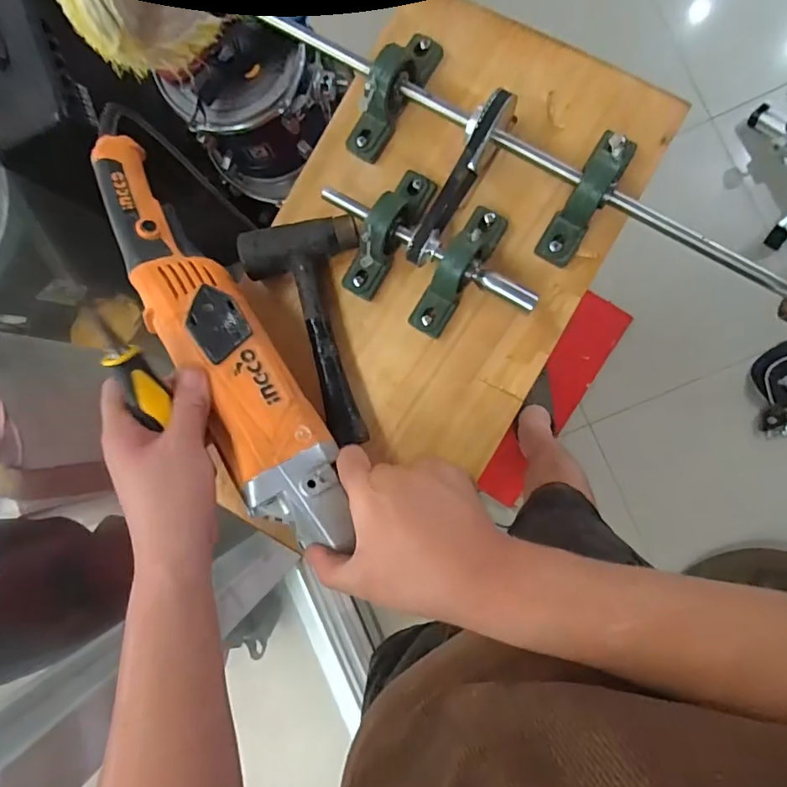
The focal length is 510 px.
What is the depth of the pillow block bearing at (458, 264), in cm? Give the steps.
Edge pixels: (494, 211), (418, 330)
Actual size ≈ 12.1 cm
Apparent size = √((494 − 418)² + (330 − 211)²) = 141 px
Depth = focal length × actual size / apparent size = 510 × 12.1 / 141 = 43.8 cm
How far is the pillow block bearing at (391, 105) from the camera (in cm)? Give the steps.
Edge pixels: (424, 35), (349, 150)
Actual size ≈ 12.3 cm
Apparent size = √((424 − 349)² + (150 − 35)²) = 137 px
Depth = focal length × actual size / apparent size = 510 × 12.3 / 137 = 45.8 cm
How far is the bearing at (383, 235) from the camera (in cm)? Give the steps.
Edge pixels: (419, 173), (349, 291)
Actual size ≈ 12.0 cm
Apparent size = √((419 − 349)² + (291 − 173)²) = 137 px
Depth = focal length × actual size / apparent size = 510 × 12.0 / 137 = 44.7 cm
